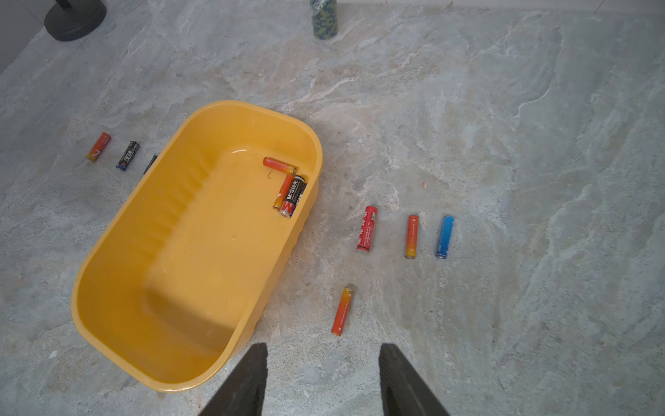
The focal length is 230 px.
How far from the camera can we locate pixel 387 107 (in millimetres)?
319

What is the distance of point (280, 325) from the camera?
0.792 ft

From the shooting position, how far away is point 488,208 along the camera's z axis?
0.844 feet

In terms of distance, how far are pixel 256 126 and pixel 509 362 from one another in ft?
1.099

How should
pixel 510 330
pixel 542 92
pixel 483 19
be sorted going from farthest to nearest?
pixel 483 19 → pixel 542 92 → pixel 510 330

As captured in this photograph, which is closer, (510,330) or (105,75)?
(510,330)

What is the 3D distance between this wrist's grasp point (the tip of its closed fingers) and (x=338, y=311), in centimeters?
14.2

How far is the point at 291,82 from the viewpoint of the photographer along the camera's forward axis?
35.5 centimetres

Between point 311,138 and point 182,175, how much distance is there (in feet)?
0.550

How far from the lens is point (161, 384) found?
6.91 inches

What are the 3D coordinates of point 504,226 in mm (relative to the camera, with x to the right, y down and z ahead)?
(195, 6, 249)

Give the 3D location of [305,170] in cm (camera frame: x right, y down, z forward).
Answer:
(-2.1, -5.7, 28.8)

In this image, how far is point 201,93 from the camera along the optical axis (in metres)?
0.374

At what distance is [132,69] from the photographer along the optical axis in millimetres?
421

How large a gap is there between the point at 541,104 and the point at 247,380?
0.413 m

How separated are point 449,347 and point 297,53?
423 millimetres

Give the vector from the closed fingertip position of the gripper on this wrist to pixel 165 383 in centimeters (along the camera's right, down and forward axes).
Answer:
(-11.9, 6.4, 8.1)

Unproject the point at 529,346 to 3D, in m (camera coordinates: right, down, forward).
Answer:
(0.189, 0.106, 0.211)

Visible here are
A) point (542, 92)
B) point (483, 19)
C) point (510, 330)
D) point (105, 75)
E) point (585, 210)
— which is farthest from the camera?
point (105, 75)

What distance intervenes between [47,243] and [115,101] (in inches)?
9.21

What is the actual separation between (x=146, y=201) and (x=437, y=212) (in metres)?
0.318

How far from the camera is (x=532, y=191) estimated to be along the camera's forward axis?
10.14 inches

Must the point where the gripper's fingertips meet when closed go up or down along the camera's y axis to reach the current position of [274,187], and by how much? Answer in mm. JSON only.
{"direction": "up", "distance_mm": 89}

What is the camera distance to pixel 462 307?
228mm

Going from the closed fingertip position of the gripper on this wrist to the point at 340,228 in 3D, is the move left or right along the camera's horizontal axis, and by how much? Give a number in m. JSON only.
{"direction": "right", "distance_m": 0.021}

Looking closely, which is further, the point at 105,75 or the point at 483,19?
the point at 105,75

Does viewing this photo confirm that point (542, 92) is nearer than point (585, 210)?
No
